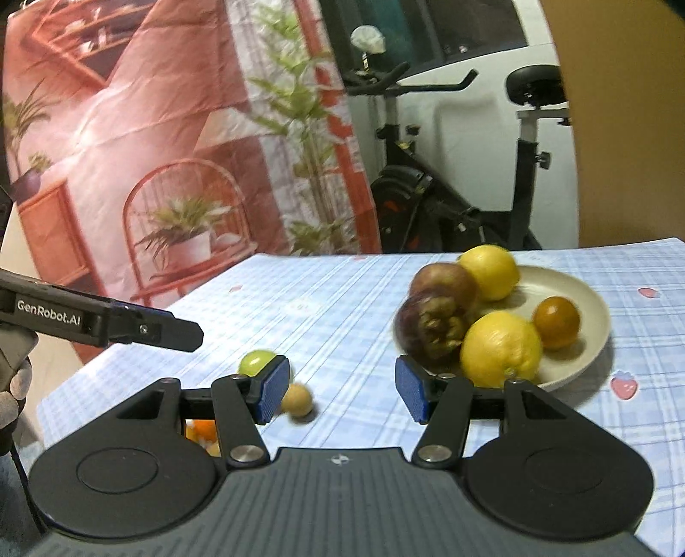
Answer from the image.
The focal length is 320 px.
Q1. camera to the point at 611,356 distance pls
a: 7.2 inches
b: 4.1 inches
c: 1.3 inches
d: 2.3 inches
A1. a

Q2. The point at 572,96 and the point at 237,268: distance?
a: 28.8 inches
b: 49.7 inches
c: 16.7 inches
A2. a

Q3. Is the point at 99,165 nearer the camera than the point at 327,99, or is it the reverse?
a: the point at 327,99
b: the point at 99,165
A3. b

Q4. Compare the depth of the point at 283,72 and the point at 174,123. Which is farther?
a: the point at 283,72
b: the point at 174,123
A4. a

